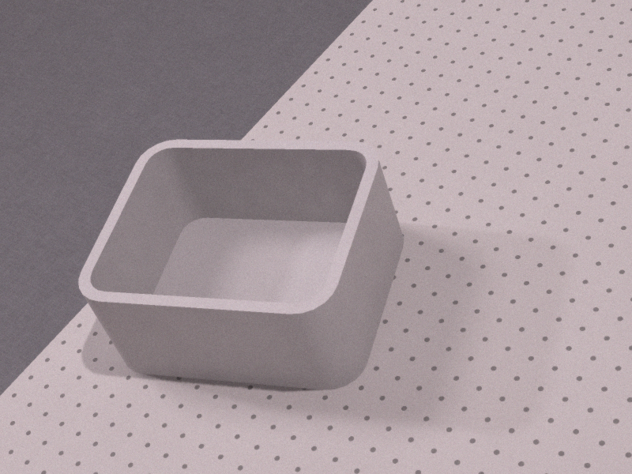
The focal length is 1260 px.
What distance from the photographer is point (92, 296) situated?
0.439 m

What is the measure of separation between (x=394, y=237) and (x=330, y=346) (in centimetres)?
6.1

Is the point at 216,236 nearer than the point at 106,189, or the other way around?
the point at 216,236

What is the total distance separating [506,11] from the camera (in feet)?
1.815

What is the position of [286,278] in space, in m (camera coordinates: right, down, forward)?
(-0.011, 0.016, 0.476)

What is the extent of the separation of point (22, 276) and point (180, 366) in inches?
47.42

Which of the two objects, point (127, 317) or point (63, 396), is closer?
point (127, 317)

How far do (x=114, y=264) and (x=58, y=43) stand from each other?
155.7cm

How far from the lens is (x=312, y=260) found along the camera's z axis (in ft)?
1.571

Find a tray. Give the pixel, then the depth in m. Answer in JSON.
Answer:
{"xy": [250, 252], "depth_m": 0.490}

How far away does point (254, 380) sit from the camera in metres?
0.448

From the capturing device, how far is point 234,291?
478 mm

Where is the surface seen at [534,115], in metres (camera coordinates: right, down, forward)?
(0.088, -0.049, 0.505)

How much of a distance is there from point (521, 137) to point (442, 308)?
0.289 feet

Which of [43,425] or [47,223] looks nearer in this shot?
[43,425]

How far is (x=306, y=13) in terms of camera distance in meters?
1.834

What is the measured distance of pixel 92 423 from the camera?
0.457 metres

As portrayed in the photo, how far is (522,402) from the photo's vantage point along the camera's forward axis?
415 mm
